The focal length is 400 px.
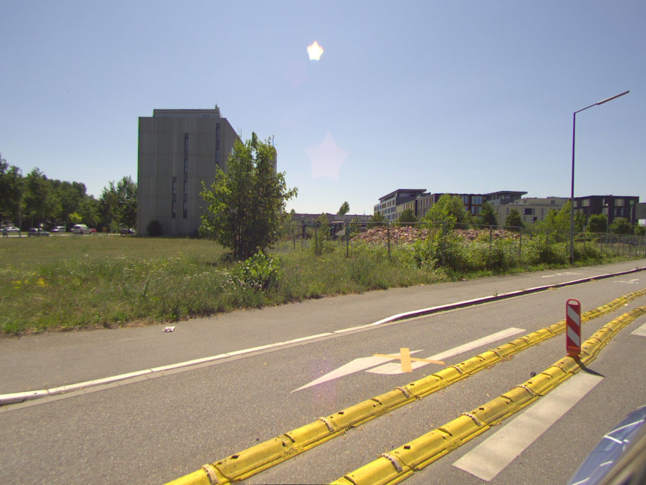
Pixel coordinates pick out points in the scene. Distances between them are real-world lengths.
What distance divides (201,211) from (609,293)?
46.2ft

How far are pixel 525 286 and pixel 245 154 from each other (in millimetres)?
11028

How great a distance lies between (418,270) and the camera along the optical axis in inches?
526

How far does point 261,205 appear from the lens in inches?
642

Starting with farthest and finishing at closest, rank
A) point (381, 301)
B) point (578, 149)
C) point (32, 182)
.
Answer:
point (32, 182) → point (578, 149) → point (381, 301)

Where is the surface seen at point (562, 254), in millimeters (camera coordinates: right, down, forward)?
(13066, 627, 22980)

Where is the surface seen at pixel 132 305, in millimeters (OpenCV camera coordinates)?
(-3417, 1084, 6975)

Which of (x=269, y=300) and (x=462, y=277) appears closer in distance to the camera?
(x=269, y=300)

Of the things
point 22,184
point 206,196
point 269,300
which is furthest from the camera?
point 22,184

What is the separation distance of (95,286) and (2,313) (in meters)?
3.56

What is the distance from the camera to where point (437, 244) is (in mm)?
14869

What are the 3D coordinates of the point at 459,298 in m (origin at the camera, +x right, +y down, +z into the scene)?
(3.23, 1.29, 9.82)

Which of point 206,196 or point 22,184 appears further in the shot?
point 22,184

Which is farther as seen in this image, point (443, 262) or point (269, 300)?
point (443, 262)

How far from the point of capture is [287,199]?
666 inches

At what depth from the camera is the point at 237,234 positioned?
58.5 feet

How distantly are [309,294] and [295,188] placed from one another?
807 cm

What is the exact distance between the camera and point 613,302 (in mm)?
9552

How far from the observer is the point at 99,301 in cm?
717

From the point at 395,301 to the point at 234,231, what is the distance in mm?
9075

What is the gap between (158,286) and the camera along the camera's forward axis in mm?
8394

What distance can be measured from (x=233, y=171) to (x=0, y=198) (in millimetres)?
48803

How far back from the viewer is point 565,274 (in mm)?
17445
